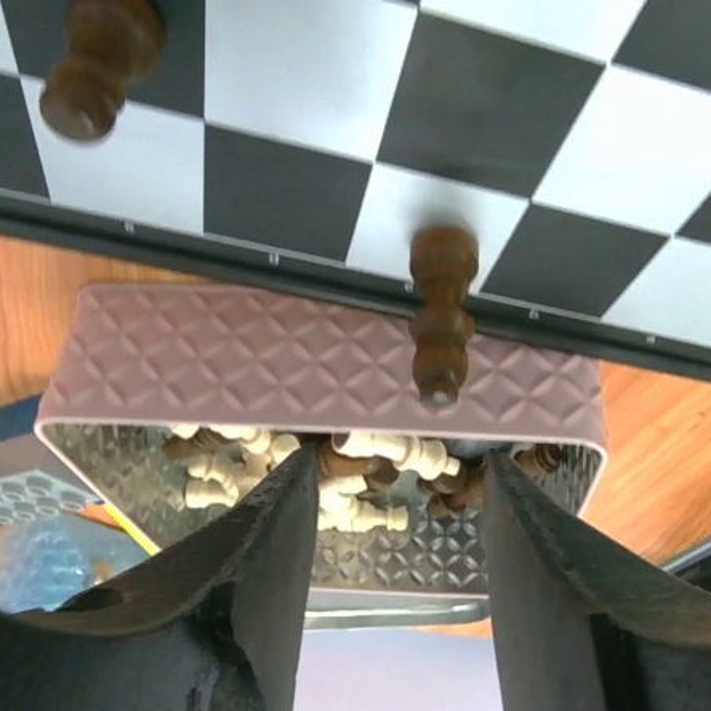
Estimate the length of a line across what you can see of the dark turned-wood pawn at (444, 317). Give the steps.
Physical size: about 1.3 cm
Edge pixels: (413, 317), (469, 317)
Apparent size = 469 - 413 = 56 px
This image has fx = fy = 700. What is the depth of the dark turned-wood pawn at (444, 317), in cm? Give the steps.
Depth = focal length * physical size / apparent size = 700 * 1.3 / 56 = 16.2 cm
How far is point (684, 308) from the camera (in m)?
0.183
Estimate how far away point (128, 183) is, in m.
0.157
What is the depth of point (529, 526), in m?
0.104
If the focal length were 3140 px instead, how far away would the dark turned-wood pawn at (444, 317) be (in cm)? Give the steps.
Depth = focal length * physical size / apparent size = 3140 * 1.3 / 56 = 72.9 cm
